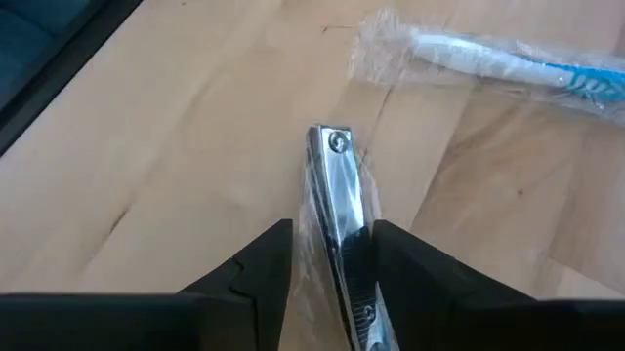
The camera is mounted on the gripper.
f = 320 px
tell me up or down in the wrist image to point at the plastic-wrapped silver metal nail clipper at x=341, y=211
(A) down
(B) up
B
